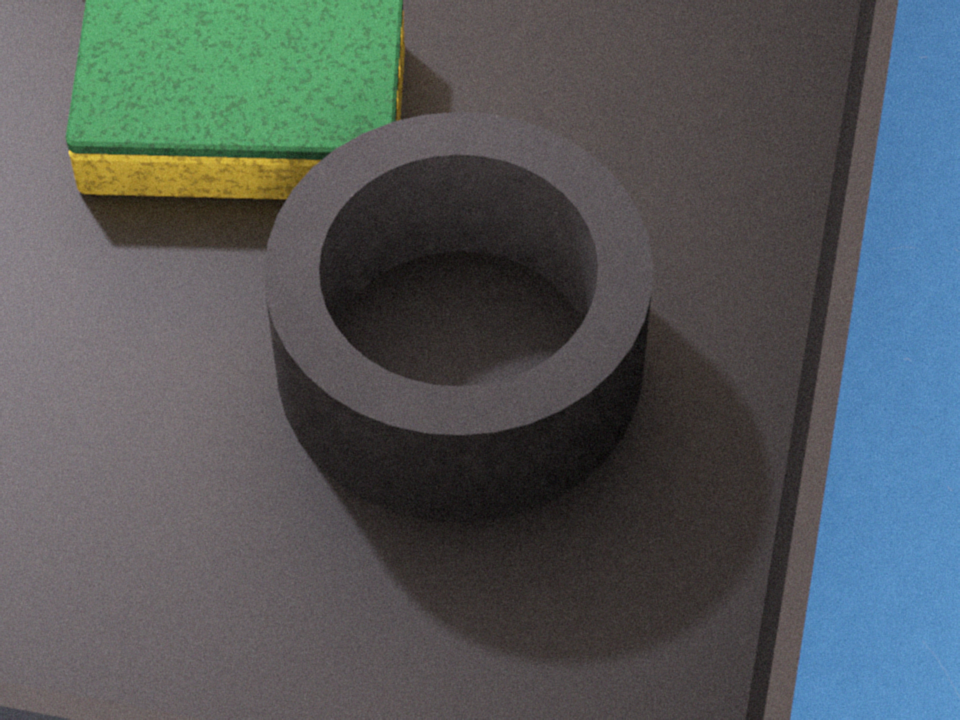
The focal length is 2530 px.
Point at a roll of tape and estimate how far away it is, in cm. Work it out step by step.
Pixel: (446, 209)
Opposite edges: (458, 112), (458, 521)
Apparent size = 521 - 112 = 409 px
Actual size ~ 11.6 cm
Depth = focal length * actual size / apparent size = 2530 * 11.6 / 409 = 71.8 cm
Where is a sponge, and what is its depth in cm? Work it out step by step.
Pixel: (227, 92)
Opposite edges: (71, 99), (401, 99)
Apparent size = 401 - 71 = 330 px
Actual size ~ 9.7 cm
Depth = focal length * actual size / apparent size = 2530 * 9.7 / 330 = 74.4 cm
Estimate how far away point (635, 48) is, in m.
0.790
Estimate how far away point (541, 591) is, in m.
0.690
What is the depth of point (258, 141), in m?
0.738
